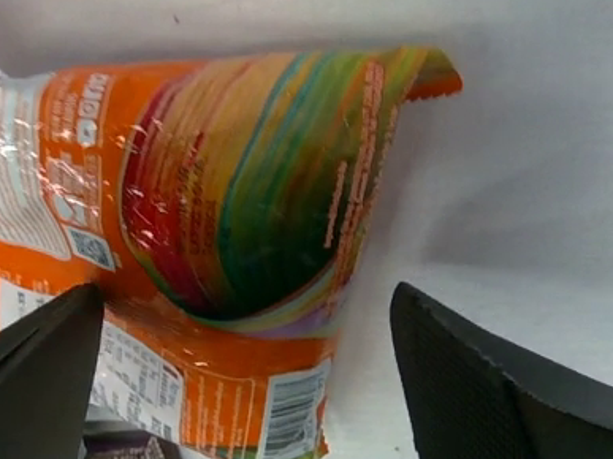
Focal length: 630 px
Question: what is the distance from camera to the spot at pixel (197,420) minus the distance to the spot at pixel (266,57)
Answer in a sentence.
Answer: The spot at pixel (197,420) is more remote from the camera than the spot at pixel (266,57) by 3.1 cm.

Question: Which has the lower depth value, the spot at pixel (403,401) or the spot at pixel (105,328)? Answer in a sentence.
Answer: Looking at the spot at pixel (403,401) and the spot at pixel (105,328), what sits nearer the lens is the spot at pixel (105,328).

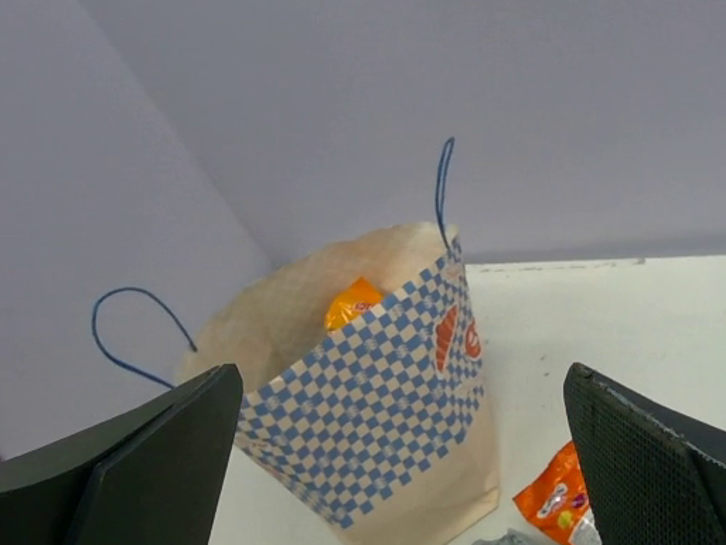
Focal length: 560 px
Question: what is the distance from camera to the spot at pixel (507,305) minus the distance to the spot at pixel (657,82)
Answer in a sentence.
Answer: The spot at pixel (507,305) is more remote from the camera than the spot at pixel (657,82) by 20.8 cm.

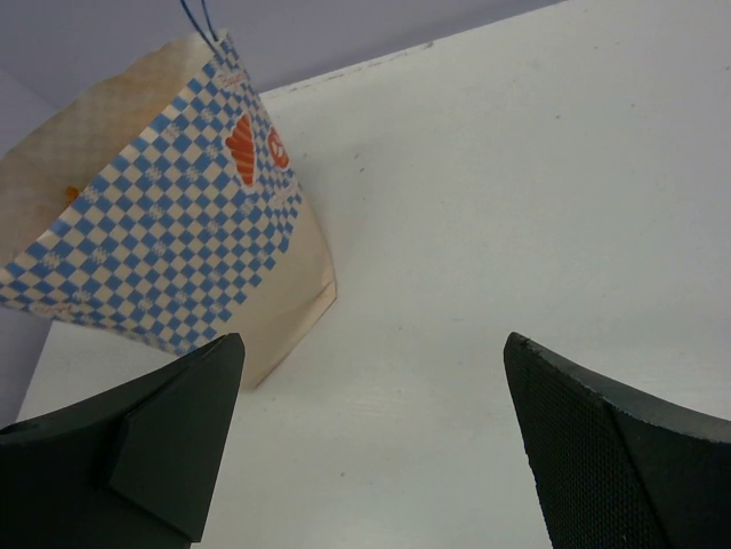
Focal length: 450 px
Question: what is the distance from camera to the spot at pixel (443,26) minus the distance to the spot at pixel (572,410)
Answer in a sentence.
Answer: The spot at pixel (443,26) is more remote from the camera than the spot at pixel (572,410) by 52.8 cm.

